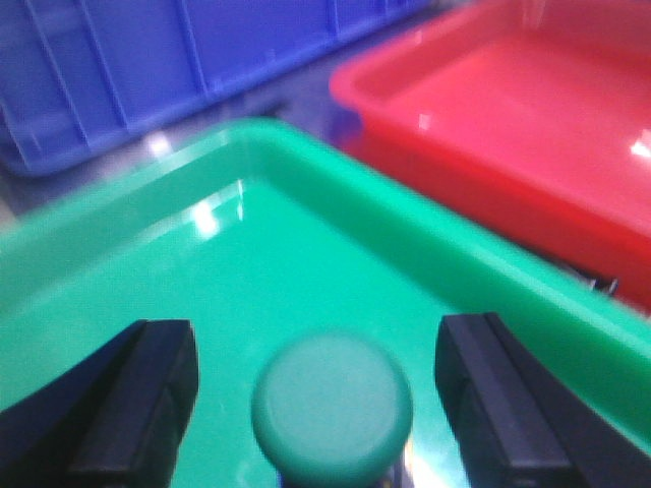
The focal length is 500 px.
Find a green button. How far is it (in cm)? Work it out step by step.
Position in the image: (331, 406)
Endpoints: (252, 410), (411, 410)
Span in pixels = 411 - 252 = 159 px
True span ≈ 3.5 cm
Distance from the camera = focal length * true span / span in pixels = 500 * 3.5 / 159 = 11.0 cm
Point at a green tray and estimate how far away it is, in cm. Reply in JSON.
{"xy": [256, 234], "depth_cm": 27.2}
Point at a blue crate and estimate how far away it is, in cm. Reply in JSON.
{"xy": [98, 71], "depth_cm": 33.5}
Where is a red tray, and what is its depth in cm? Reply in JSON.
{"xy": [507, 109], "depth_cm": 35.0}
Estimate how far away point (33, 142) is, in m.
0.327
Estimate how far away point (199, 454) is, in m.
0.186
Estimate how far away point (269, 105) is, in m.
0.392
